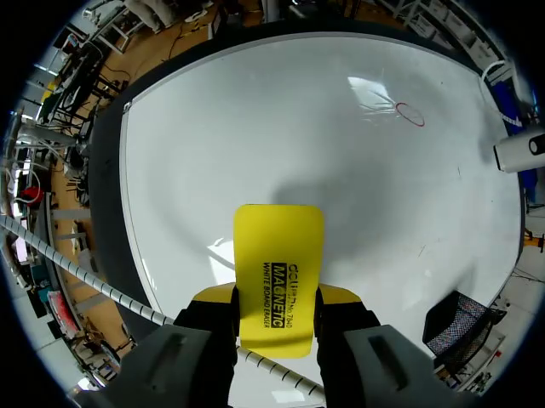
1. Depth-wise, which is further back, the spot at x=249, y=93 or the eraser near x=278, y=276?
The spot at x=249, y=93.
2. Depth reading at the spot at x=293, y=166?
6 inches.
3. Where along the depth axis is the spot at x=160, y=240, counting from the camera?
7 inches.
